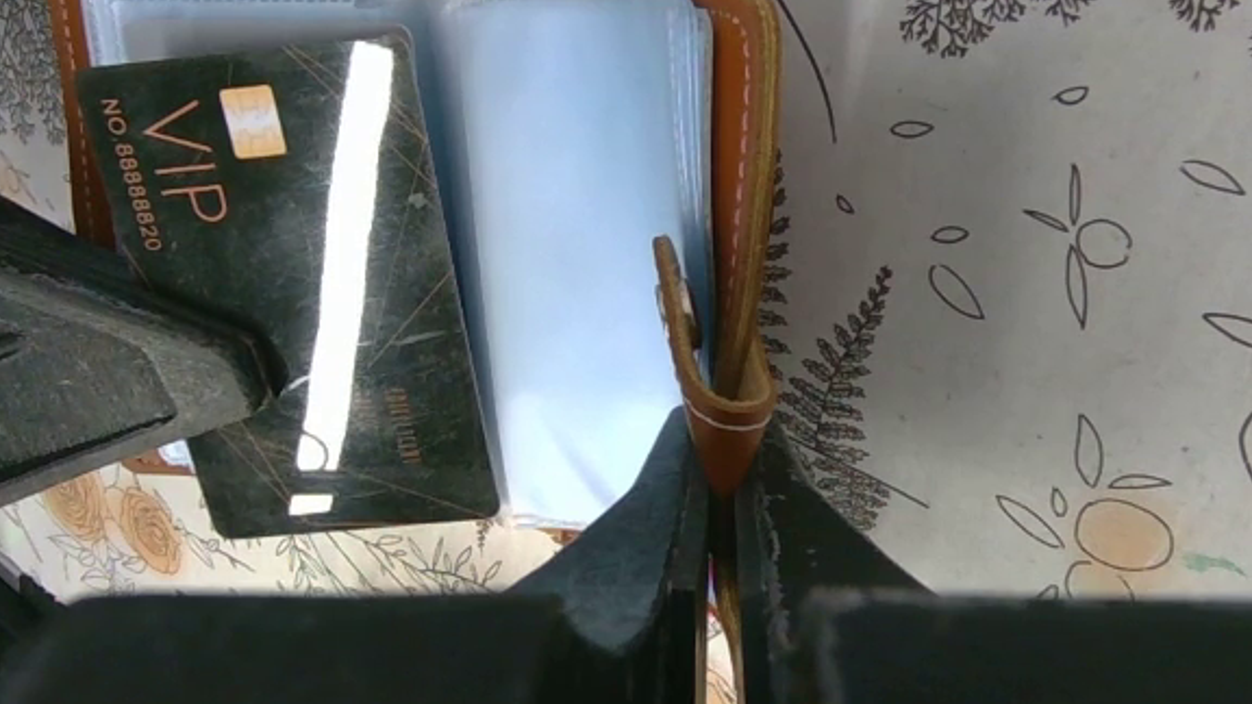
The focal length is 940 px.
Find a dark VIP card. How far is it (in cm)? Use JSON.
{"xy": [264, 159], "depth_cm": 14.9}
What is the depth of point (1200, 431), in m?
0.12
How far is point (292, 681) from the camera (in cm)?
3.2
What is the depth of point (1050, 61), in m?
0.12
